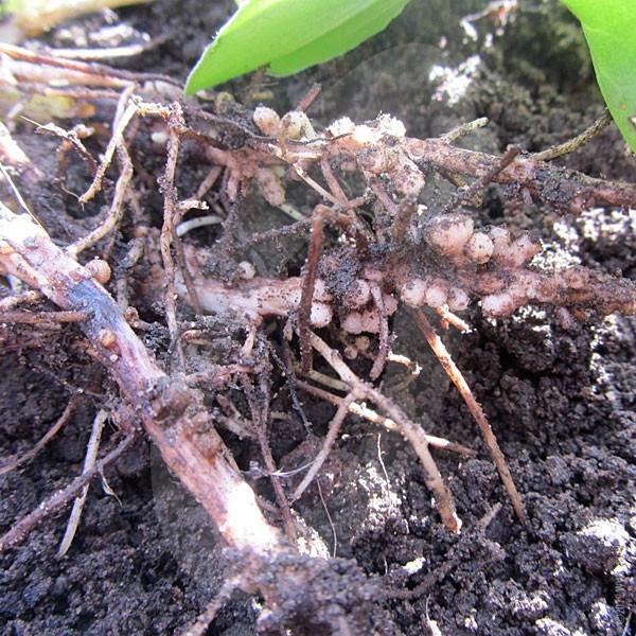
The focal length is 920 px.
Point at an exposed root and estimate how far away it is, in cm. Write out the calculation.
Pixel: (473, 407)
Opposite edges: (418, 310), (526, 517)
Span in pixels = √((526 - 418)² + (517 - 310)²) = 233 px
True span ≈ 4.0 cm
Distance = focal length · true span / span in pixels = 920 · 4.0 / 233 = 15.8 cm
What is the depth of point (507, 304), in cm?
15.5
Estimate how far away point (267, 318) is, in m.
0.170
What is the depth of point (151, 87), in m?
0.191
